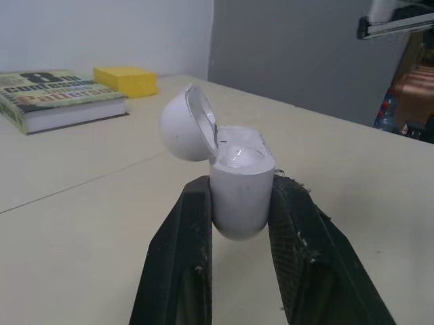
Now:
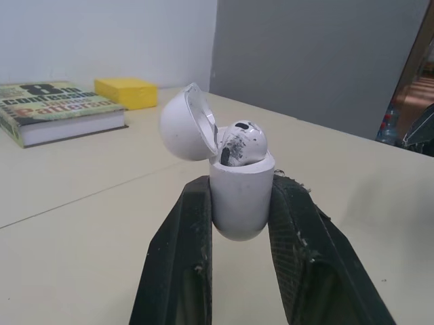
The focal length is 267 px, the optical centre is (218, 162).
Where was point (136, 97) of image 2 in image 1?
[136, 85]
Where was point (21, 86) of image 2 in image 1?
[21, 74]
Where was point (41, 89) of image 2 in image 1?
[40, 77]
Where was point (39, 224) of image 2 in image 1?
[47, 206]
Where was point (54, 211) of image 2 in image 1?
[60, 194]
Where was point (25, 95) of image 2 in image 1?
[26, 83]
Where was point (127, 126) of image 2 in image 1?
[128, 113]
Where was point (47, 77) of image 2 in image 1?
[46, 66]
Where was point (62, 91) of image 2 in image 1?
[62, 79]
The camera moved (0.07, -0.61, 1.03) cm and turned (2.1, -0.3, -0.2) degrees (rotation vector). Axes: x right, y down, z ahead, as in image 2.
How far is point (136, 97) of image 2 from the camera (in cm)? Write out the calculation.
Same point in image 1: (136, 85)
Lens distortion: small
Without the rotation = (136, 85) rotated by (-2.1, 0.3, 0.2) degrees = (139, 95)
Disparity in x = 139 − 136 = 3 px, too small to triangulate
Depth by eye ≈ 58.7 cm
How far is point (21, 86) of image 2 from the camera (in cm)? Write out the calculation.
Same point in image 1: (21, 74)
Lens distortion: too large to triangulate
Depth by eye ≈ 51.3 cm
